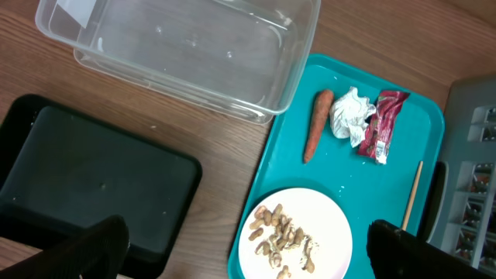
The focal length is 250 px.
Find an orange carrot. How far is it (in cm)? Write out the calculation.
Location: (324, 99)
Opposite edges: (305, 163), (327, 90)
Apparent size = √((327 - 305)² + (163 - 90)²) = 76 px
Real size ≈ 12.4 cm
Distance from the camera = focal length × real size / apparent size = 250 × 12.4 / 76 = 40.8 cm
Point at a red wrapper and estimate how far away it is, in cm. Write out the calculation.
Location: (374, 146)
Opposite edges: (371, 157), (394, 91)
Apparent size = √((394 - 371)² + (157 - 91)²) = 70 px
Real size ≈ 12.4 cm
Distance from the camera = focal length × real size / apparent size = 250 × 12.4 / 70 = 44.3 cm
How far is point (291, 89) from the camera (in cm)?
32.3
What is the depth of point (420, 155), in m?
0.461
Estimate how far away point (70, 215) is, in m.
0.369
